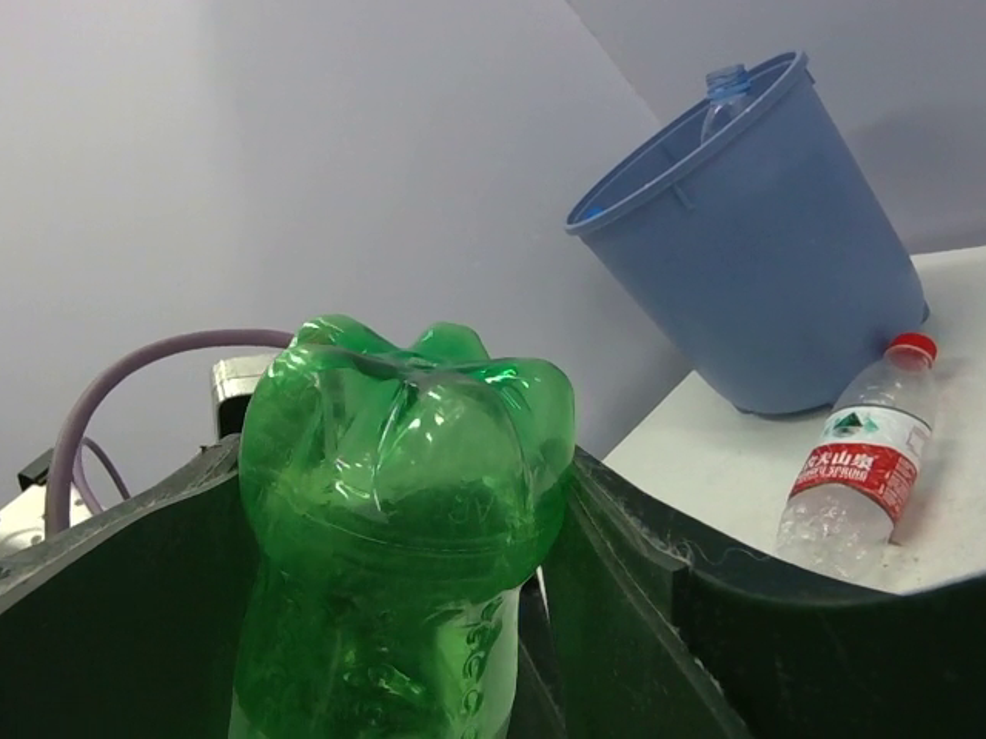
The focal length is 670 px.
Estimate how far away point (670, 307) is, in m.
0.611
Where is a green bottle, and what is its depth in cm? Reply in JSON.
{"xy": [405, 442], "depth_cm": 10.8}
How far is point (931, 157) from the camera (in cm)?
63.5
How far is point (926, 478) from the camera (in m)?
0.474
